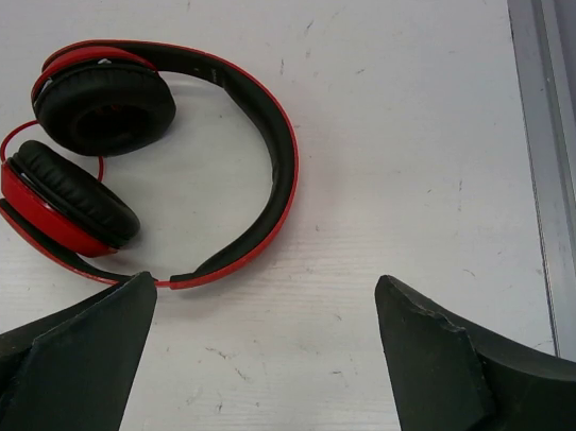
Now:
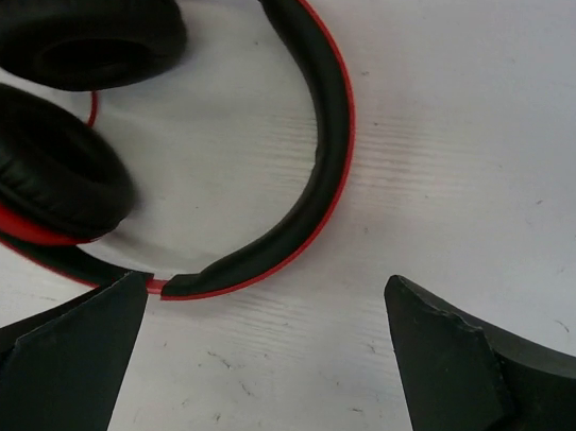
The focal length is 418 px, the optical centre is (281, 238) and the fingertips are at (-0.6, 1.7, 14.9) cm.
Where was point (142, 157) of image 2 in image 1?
[142, 201]
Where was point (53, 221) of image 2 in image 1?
[89, 222]
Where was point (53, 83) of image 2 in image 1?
[77, 148]
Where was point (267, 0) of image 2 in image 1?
[228, 83]
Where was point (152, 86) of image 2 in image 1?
[147, 151]
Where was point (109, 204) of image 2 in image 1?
[127, 217]
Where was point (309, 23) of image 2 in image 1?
[259, 91]
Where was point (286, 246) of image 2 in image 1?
[261, 233]
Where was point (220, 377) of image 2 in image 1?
[218, 368]
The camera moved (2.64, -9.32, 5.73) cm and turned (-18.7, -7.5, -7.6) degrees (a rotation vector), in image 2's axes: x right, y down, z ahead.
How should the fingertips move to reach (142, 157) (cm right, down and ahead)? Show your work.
Match in image 1: (142, 201)
Lens distortion: small
Corrected for the turn = (142, 201) rotated by (18.7, 7.5, 7.6) degrees = (207, 42)
Shift in y = 42 - 157 = -115 px
Pixels from centre = 42 - 238 = -196 px
Depth = (focal length × move down - pixels from centre × move ahead) / shift = (418 × (-9.32) - (-196) × 5.73) / (-115) = (-3895.76 - (-1123.08)) / (-115) = -2772.68 / (-115) = 24.1 cm
Right of the camera = (x - centre x) × depth / focal length = (142 - 281) × 24.1 / 418 = -8.0 cm
Down from the camera = (y - centre y) × depth / focal length = (157 - 238) × 24.1 / 418 = -4.7 cm
Offset = (right, down, depth) - fingertips = (-8.0, -4.7, 24.1) - (-0.6, 1.7, 14.9) = (-7.4, -6.4, 9.2) cm
If I closed now, would that point be between the fingertips? no
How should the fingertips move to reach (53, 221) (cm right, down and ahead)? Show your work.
Match in image 1: (89, 222)
Lens distortion: small
Corrected for the turn = (89, 222) rotated by (18.7, 7.5, 7.6) degrees = (153, 60)
Shift in y = 60 - 221 = -161 px
Pixels from centre = 60 - 238 = -178 px
Depth = (focal length × move down - pixels from centre × move ahead) / shift = (418 × (-9.32) - (-178) × 5.73) / (-161) = (-3895.76 - (-1019.94)) / (-161) = -2875.82 / (-161) = 17.9 cm
Right of the camera ≈ -9.9 cm
Down from the camera ≈ -0.8 cm
Offset = (right, down, depth) - fingertips = (-9.9, -0.8, 17.9) - (-0.6, 1.7, 14.9) = (-9.3, -2.5, 3.0) cm
If I closed now, would that point be between the fingertips? no
